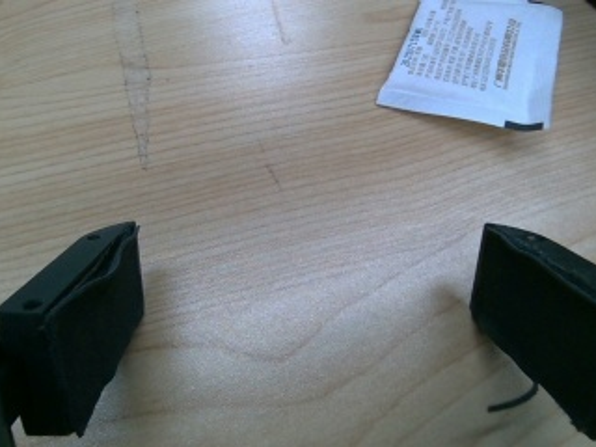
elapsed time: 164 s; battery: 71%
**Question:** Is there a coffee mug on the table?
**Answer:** No, there's no mug.

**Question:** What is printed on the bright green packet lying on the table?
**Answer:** The packet is white, not green.

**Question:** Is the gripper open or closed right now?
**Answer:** It's open.

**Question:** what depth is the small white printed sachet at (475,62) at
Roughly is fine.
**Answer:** 0.14 m

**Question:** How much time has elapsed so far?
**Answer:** 164 s

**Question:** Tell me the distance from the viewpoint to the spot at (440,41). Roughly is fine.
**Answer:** 0.14 m

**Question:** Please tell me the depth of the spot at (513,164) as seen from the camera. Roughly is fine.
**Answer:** 0.13 m

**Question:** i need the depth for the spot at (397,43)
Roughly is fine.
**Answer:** 0.15 m

